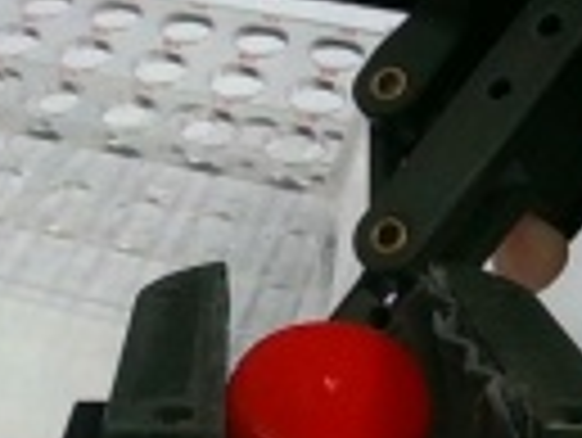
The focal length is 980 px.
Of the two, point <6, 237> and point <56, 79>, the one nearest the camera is point <56, 79>.
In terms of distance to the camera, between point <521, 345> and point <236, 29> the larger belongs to point <236, 29>.
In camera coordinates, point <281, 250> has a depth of 30.5 centimeters.
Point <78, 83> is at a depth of 28.6 centimeters.
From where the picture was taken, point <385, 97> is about 14.3 centimeters away.
